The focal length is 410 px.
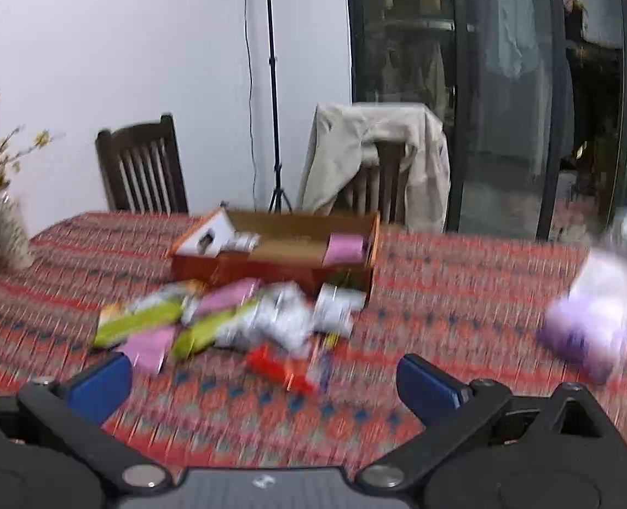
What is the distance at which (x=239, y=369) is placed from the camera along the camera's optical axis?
0.48m

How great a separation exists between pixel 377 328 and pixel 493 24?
2027mm

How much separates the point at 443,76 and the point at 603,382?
195.8 centimetres

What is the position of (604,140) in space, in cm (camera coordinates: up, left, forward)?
(100.8, -263.3, 284.4)

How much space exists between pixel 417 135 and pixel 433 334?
1017 mm

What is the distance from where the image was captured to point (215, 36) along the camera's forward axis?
64.90 inches

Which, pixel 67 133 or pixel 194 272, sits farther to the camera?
pixel 67 133

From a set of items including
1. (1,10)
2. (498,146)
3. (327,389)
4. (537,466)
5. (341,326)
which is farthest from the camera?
(498,146)

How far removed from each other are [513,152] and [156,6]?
1.91 metres

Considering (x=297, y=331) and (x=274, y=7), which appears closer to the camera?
(x=297, y=331)

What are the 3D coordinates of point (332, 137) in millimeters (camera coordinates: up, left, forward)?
(436, -77, 1480)

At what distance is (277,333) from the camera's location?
0.48 meters

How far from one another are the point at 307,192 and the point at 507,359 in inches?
45.78

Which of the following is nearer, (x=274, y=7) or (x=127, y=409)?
(x=127, y=409)

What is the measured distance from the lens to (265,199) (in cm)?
221.3

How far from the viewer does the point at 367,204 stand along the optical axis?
1571 mm

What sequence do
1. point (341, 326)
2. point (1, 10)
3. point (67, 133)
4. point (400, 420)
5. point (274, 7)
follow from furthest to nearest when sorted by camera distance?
point (274, 7) → point (67, 133) → point (1, 10) → point (341, 326) → point (400, 420)

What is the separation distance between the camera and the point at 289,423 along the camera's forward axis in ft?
1.31

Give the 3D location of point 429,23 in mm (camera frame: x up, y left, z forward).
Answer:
(1244, -661, 1888)

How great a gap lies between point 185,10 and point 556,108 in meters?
1.91

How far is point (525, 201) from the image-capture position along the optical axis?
2.12m

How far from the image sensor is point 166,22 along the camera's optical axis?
129.9 centimetres

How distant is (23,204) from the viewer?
83.0cm
